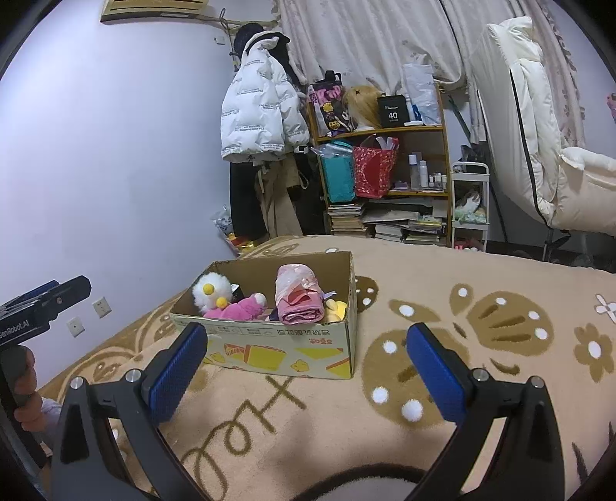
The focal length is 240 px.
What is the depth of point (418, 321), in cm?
33.1
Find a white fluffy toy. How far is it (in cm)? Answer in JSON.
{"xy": [212, 293], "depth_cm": 30.8}
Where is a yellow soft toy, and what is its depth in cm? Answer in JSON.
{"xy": [334, 308], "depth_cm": 27.8}
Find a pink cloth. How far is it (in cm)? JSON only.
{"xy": [298, 291], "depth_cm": 23.1}
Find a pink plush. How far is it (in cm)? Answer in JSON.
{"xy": [249, 308], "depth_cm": 29.1}
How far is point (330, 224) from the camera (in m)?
1.357
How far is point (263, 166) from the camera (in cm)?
120.1
